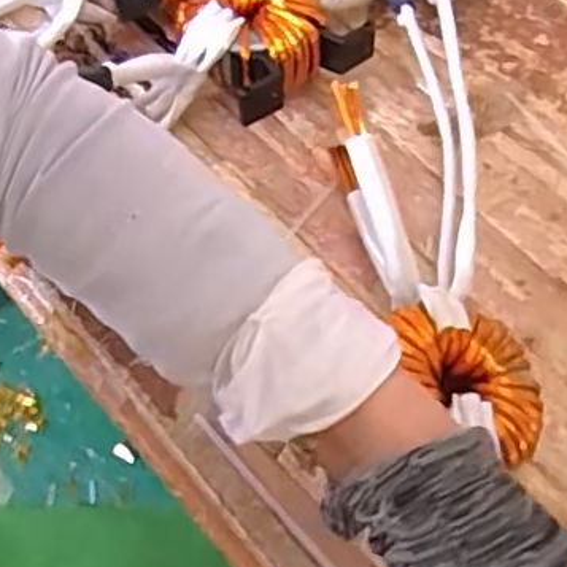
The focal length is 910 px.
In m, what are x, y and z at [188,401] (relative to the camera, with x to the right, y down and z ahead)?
(-0.047, 0.056, 0.447)

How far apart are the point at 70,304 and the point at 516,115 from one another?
0.976 ft

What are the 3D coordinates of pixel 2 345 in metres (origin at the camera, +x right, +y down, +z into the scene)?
(-0.380, 0.082, 1.228)

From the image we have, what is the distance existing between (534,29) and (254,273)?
0.374 m

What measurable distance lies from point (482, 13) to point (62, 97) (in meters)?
0.364

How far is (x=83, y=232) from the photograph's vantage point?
337mm

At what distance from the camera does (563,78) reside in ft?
1.908

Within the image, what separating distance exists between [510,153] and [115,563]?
12.80 inches

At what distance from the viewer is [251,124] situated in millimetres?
539

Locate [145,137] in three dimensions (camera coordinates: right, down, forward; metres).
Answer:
(-0.054, -0.058, 0.352)

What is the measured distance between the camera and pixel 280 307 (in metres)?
0.318

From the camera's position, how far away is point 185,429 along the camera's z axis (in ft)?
1.449

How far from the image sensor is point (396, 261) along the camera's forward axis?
46.4cm

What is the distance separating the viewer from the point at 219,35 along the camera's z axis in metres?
0.520

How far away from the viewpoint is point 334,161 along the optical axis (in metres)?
0.530

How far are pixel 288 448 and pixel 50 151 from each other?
192 mm

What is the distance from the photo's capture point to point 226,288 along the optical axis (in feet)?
1.064
